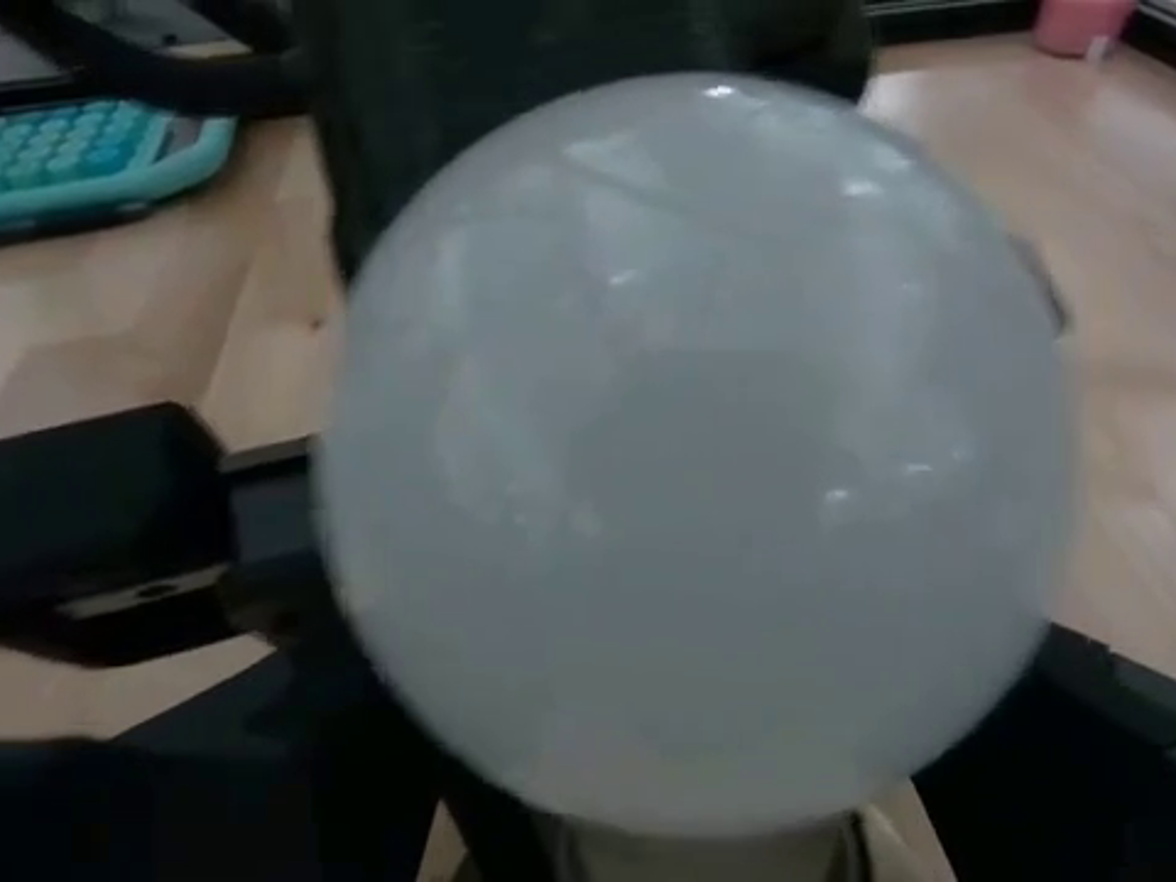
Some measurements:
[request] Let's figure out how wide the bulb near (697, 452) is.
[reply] ~6.1 cm
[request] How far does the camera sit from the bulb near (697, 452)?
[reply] ~5.9 cm
